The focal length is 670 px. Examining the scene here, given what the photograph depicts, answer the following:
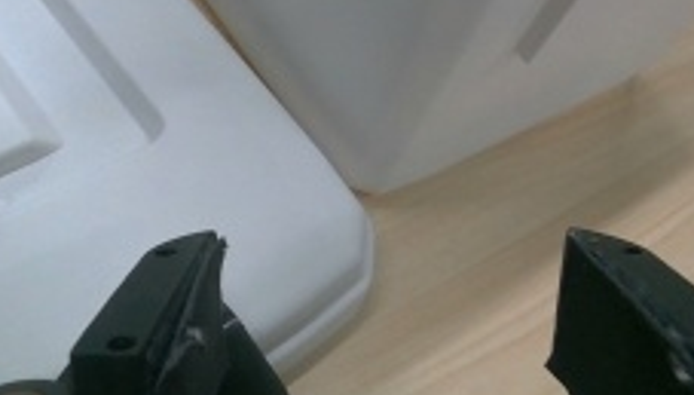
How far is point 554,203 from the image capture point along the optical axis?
23.7cm

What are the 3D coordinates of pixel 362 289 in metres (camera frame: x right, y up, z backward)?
(0.004, -0.026, -0.185)

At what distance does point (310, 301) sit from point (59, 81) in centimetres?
9.2

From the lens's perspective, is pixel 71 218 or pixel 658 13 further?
pixel 658 13

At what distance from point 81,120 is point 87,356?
123 millimetres

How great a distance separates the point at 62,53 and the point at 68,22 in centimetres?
1.2

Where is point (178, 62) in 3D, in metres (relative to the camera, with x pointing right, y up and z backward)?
(-0.049, 0.039, -0.194)

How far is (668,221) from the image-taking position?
9.67 inches

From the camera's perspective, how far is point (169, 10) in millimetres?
204

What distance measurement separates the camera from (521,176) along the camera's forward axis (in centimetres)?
24.0

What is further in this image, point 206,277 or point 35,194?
point 35,194

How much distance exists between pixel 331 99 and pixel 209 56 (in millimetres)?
39

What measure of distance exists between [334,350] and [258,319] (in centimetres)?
3.7

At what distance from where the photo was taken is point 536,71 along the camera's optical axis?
19.4cm

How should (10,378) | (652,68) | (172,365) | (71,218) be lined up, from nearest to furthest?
(172,365), (10,378), (71,218), (652,68)

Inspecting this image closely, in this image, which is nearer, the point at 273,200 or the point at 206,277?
the point at 206,277

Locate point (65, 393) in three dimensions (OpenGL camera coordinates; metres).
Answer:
(-0.030, -0.021, -0.069)

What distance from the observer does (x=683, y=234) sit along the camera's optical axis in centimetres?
24.5

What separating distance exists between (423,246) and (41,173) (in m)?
0.115

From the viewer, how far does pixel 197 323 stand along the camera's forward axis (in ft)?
0.284

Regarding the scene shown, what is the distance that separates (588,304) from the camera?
91 millimetres

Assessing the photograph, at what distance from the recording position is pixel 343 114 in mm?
197

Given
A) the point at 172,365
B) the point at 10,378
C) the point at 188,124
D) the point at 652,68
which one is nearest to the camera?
the point at 172,365
